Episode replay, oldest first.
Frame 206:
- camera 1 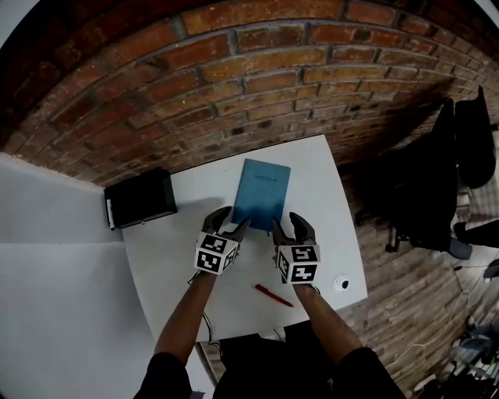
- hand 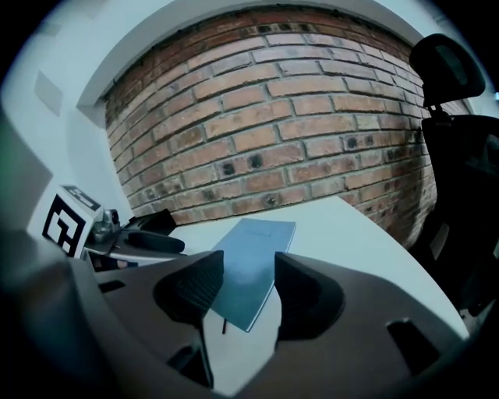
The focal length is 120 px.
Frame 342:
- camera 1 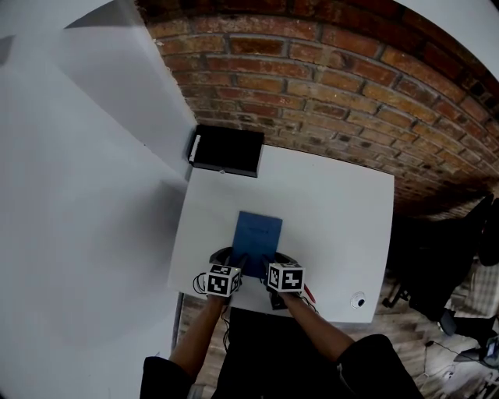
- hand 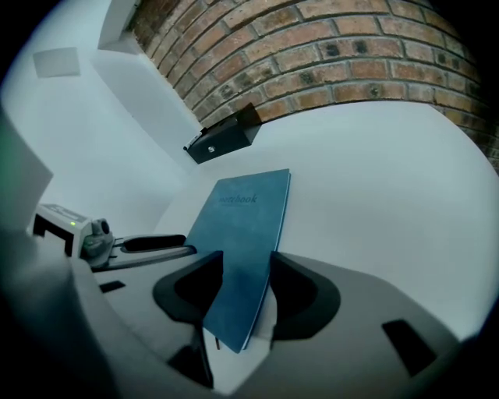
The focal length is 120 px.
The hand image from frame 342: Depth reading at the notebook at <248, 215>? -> Approx. 14.8 centimetres
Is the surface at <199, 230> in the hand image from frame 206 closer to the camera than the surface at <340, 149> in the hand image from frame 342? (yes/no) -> No
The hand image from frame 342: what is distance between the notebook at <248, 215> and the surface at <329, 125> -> Approx. 24.1 centimetres
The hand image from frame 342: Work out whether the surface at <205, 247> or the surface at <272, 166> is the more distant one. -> The surface at <272, 166>
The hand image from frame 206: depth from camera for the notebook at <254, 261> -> Approx. 19.0 centimetres
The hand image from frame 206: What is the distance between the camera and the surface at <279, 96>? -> Approx. 24.2 centimetres
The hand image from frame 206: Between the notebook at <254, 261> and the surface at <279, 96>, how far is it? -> Approx. 38.0 centimetres
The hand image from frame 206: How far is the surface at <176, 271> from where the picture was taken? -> Approx. 5.1 centimetres
